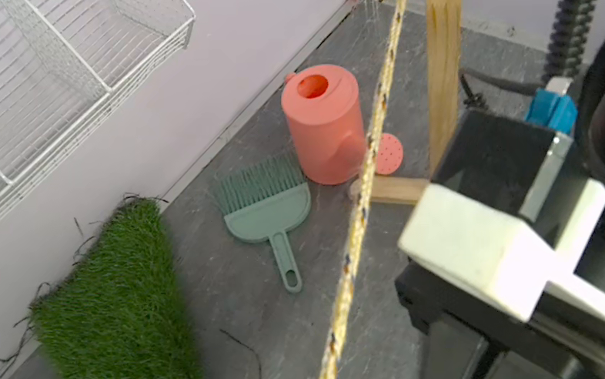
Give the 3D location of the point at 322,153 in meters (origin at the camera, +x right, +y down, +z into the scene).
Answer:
(0.021, -0.044, 0.651)

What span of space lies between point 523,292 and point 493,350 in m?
0.068

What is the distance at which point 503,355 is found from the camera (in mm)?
204

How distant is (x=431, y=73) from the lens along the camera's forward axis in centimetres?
48.6

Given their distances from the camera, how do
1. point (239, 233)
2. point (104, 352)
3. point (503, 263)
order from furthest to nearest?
point (239, 233) > point (104, 352) > point (503, 263)

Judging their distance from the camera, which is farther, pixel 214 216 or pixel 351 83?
pixel 214 216

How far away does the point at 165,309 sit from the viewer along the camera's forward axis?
0.600 m

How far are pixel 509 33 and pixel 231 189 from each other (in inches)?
18.11

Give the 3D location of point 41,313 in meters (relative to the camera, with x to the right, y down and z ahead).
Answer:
(-0.334, 0.147, 0.637)

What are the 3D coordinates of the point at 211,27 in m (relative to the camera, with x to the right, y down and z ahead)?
(-0.127, -0.210, 0.691)

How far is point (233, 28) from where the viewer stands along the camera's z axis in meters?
0.724

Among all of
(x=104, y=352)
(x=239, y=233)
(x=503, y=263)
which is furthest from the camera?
(x=239, y=233)

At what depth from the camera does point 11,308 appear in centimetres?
63.6

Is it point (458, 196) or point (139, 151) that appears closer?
point (458, 196)

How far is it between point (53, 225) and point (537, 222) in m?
0.617

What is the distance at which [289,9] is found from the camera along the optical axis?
0.795m

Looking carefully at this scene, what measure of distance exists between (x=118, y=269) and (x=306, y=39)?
463mm

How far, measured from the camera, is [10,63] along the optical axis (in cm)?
50.0

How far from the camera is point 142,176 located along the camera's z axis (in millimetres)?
712

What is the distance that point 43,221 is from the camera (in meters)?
0.619

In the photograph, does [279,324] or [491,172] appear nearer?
[491,172]

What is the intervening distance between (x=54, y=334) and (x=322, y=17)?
0.608 metres
